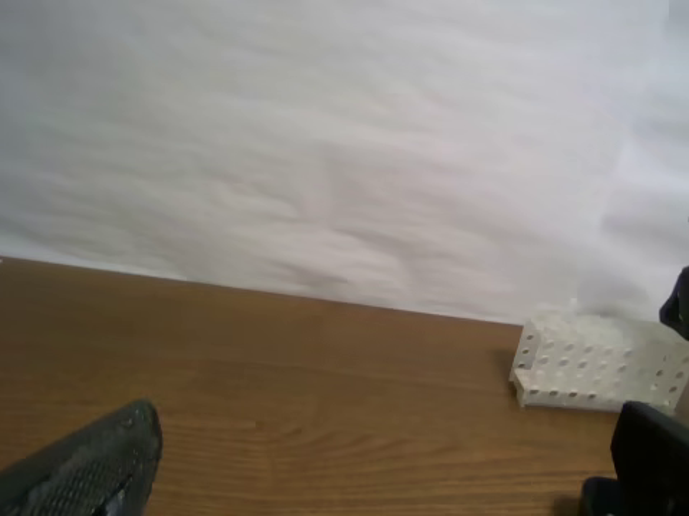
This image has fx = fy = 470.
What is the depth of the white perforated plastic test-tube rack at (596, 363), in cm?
52.1
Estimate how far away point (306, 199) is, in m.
0.614
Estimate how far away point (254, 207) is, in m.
0.619
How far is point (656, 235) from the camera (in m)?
0.629
